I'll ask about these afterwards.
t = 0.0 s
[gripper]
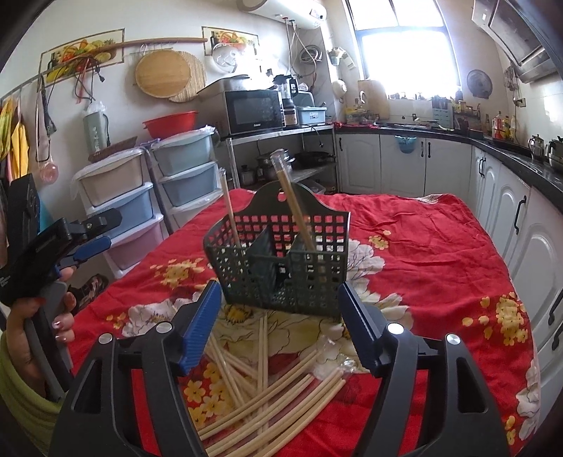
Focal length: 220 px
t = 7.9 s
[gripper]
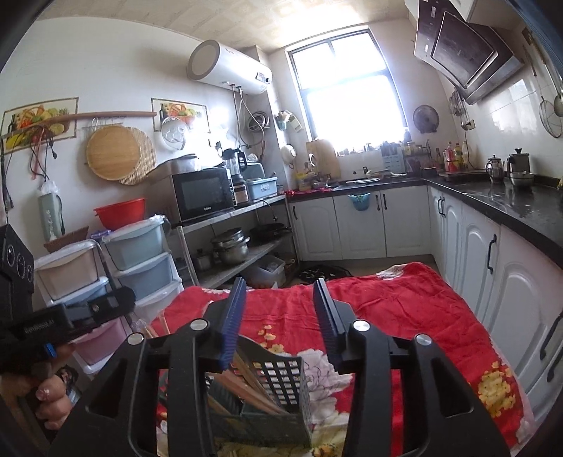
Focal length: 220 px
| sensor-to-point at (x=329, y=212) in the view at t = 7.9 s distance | 1.840m |
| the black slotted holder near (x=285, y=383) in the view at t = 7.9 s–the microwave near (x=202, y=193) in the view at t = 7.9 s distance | 1.098m |
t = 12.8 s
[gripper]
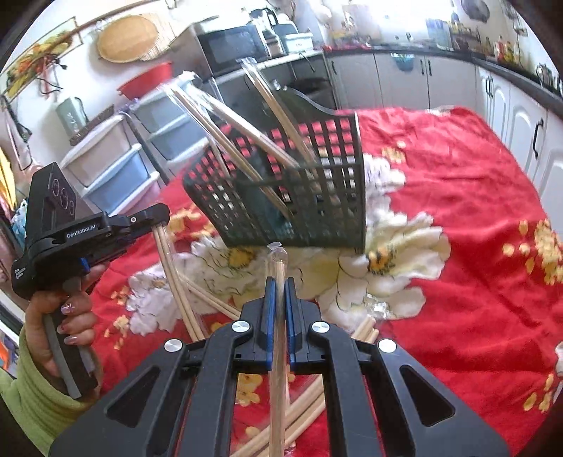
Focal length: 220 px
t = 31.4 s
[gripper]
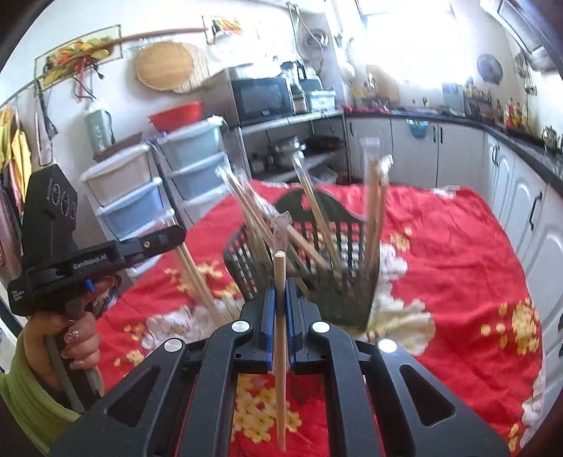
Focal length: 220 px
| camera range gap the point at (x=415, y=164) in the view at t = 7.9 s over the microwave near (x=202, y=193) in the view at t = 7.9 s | 0.569m |
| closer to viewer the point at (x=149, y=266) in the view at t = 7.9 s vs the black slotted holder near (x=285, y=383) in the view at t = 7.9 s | The black slotted holder near (x=285, y=383) in the view at t = 7.9 s |
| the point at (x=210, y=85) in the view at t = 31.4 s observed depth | 1.007m |
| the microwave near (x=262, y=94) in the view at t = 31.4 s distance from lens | 1.027m |
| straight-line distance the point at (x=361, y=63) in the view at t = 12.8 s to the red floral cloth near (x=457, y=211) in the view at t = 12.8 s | 1.741m |
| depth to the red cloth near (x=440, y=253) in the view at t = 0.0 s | 0.307m |
